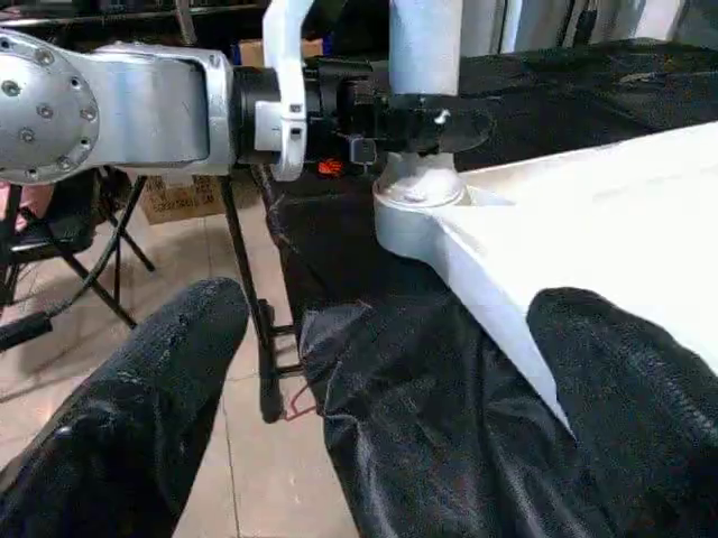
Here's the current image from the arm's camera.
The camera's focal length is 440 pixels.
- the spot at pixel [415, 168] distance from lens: 26.0 cm
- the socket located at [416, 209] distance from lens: 25.9 cm
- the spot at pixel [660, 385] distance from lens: 6.2 cm
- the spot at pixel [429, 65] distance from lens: 23.8 cm
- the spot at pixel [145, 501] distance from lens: 6.4 cm
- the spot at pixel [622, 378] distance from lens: 6.8 cm
